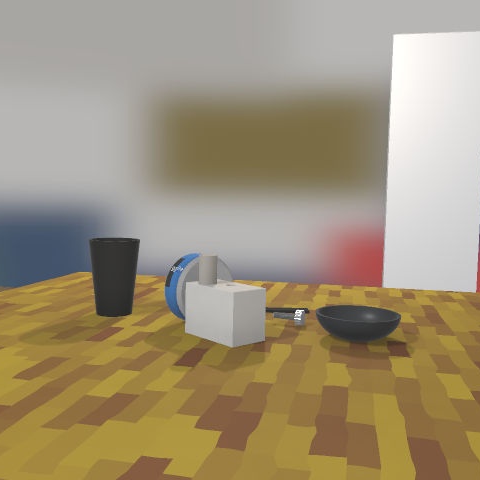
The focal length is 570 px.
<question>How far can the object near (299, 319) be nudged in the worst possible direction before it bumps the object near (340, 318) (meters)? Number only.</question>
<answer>0.029</answer>
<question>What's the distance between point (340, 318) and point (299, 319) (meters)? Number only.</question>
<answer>0.049</answer>
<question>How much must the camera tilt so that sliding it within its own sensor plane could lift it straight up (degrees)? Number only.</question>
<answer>4</answer>
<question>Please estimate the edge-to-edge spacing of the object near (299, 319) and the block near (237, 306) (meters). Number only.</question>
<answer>0.070</answer>
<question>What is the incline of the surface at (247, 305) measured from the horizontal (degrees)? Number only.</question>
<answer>90</answer>
